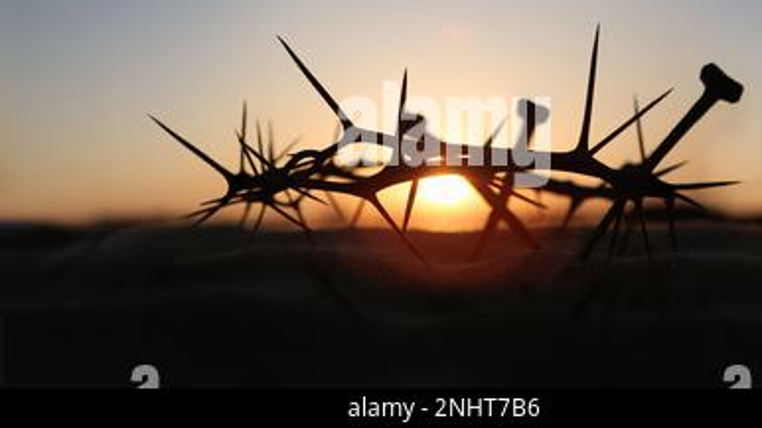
how long is the thing, the thorn seen at (589, 95)
Answer in cm.
Answer: Around 5.3 cm.
Work out how far the thorn seen at (589, 95) is from the camera's viewpoint. Answer in cm.
Answer: Around 48.2 cm.
